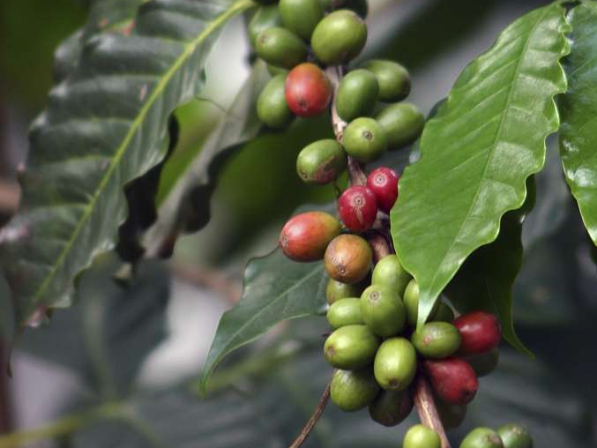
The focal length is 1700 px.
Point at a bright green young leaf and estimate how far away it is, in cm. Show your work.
Position in the image: (480, 151)
Edge pixels: (421, 320), (556, 3)
Apparent size = √((556 - 421)² + (320 - 3)²) = 345 px
True size ≈ 8.2 cm
Distance from the camera = focal length · true size / apparent size = 1700 · 8.2 / 345 = 40.4 cm
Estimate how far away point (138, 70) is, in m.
0.481
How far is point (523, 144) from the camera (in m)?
0.399
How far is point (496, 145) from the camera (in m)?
0.402
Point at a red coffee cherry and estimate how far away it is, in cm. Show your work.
Position in the image: (308, 235)
Edge pixels: (282, 250), (336, 220)
Apparent size = √((336 - 282)² + (250 - 220)²) = 62 px
True size ≈ 1.5 cm
Distance from the camera = focal length · true size / apparent size = 1700 · 1.5 / 62 = 41.1 cm
